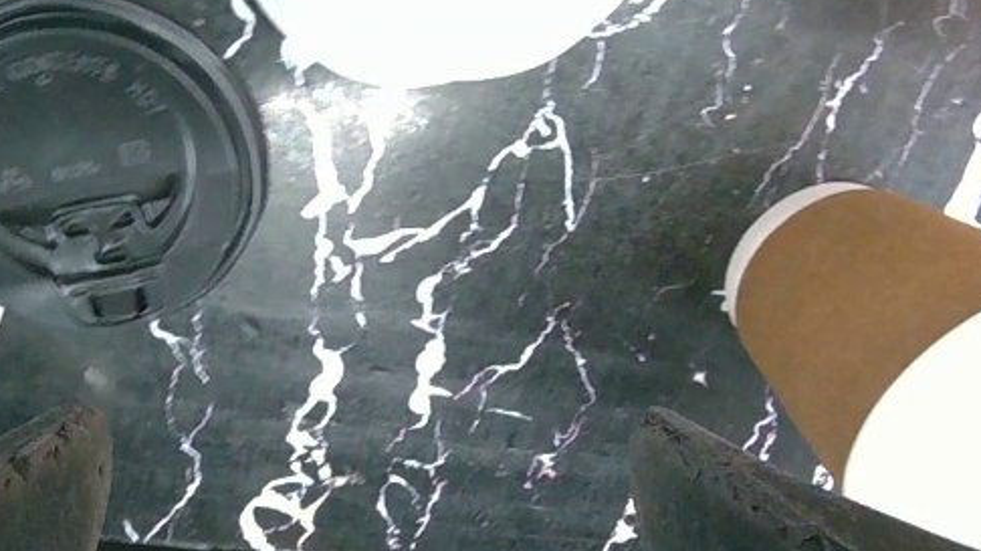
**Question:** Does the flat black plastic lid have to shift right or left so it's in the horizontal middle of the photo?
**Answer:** right

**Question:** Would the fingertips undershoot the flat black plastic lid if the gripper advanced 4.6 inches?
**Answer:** No.

